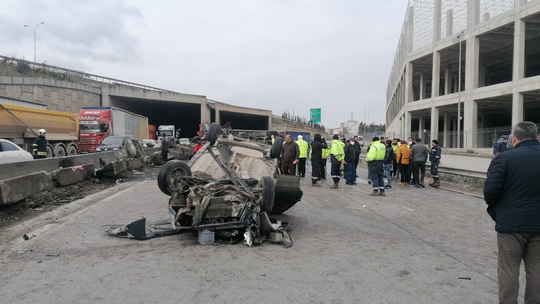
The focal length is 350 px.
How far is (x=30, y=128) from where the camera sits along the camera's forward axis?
16375 millimetres

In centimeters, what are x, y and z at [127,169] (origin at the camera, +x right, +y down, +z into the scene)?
(-609, 73, 1490)

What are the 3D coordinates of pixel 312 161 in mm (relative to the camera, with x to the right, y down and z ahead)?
(1554, 333, 12766)

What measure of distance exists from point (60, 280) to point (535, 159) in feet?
16.0

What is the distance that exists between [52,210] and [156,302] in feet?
18.8

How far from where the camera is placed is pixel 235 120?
58.3 m

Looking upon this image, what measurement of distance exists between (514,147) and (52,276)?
16.6ft

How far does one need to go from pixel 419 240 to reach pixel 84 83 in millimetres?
36090

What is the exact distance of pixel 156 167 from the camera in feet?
62.8

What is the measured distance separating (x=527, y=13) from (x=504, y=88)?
5.69m

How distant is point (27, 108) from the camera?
16234 mm

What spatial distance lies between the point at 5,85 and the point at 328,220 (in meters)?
31.9

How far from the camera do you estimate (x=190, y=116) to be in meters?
53.9

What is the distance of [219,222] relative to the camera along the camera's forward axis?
5.30m

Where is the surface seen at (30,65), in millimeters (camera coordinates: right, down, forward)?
(-25976, -9361, 37781)

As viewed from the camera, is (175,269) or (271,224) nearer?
(175,269)

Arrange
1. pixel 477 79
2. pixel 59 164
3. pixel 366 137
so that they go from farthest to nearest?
pixel 366 137 → pixel 477 79 → pixel 59 164

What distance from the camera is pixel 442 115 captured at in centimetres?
4366

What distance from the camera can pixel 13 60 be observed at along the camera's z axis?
35.6m

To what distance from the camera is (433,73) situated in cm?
3556

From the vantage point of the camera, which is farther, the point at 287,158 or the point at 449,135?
the point at 449,135

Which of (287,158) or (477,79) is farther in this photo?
(477,79)

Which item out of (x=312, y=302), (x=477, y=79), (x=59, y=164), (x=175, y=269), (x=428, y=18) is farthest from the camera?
(x=428, y=18)
